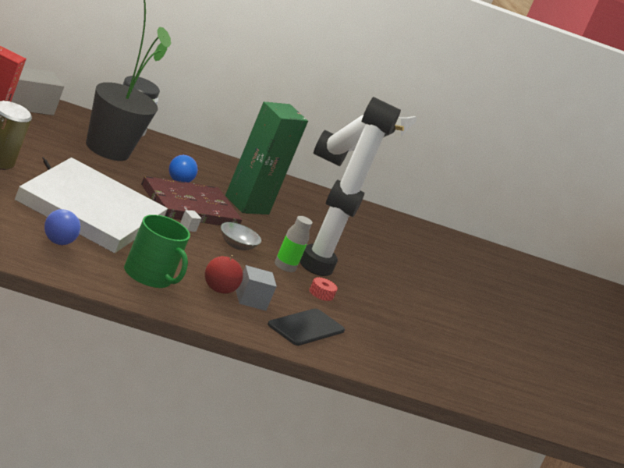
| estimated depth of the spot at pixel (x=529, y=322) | 453 centimetres |
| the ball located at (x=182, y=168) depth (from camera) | 445 centimetres |
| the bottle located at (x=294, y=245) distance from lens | 428 centimetres |
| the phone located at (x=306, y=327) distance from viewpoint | 410 centimetres |
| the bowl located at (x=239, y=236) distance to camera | 435 centimetres |
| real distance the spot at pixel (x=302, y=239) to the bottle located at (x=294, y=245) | 2 centimetres |
